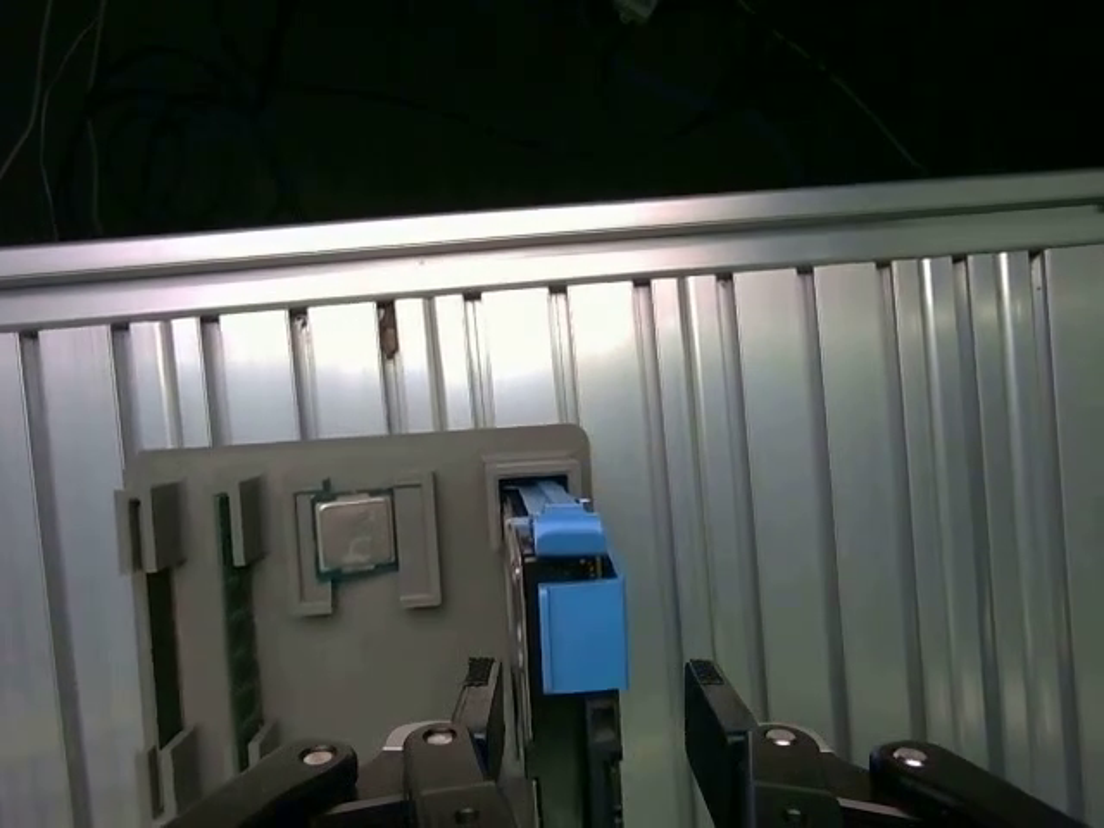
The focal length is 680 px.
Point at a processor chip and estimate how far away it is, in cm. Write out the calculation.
Pixel: (354, 533)
Edges: (315, 536), (394, 531)
Apparent size = √((394 − 315)² + (536 − 531)²) = 79 px
Physical size ≈ 3.4 cm
Depth = focal length × physical size / apparent size = 680 × 3.4 / 79 = 29.3 cm
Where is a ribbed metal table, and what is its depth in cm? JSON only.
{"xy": [828, 520], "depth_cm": 32.8}
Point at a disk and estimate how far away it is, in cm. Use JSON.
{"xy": [578, 630], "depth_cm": 15.9}
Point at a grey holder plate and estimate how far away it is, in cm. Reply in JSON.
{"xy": [451, 647], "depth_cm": 30.8}
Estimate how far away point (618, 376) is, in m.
0.321
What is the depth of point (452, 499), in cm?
30.7
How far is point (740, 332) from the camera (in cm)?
32.4
